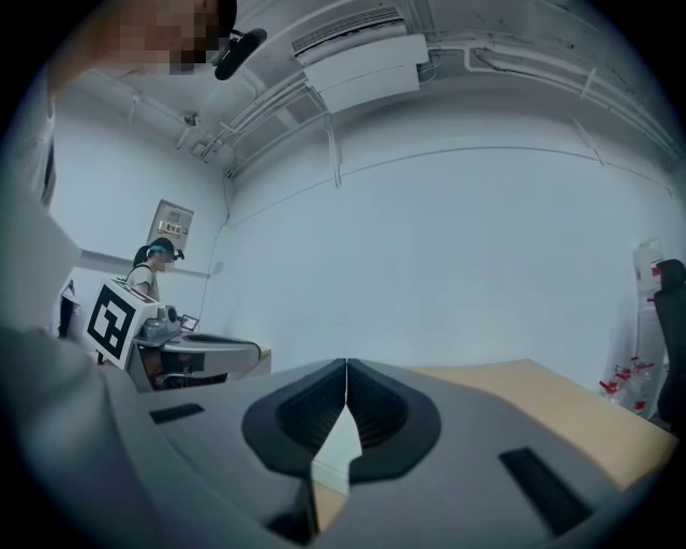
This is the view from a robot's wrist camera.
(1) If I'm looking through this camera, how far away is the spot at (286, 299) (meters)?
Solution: 1.234m
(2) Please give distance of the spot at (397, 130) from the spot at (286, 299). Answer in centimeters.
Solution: 169.4cm
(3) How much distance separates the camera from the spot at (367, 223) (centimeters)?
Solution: 105.2cm
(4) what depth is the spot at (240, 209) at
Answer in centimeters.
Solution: 179.7cm
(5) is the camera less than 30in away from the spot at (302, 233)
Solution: no
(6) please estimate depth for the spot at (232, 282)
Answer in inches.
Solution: 63.8in
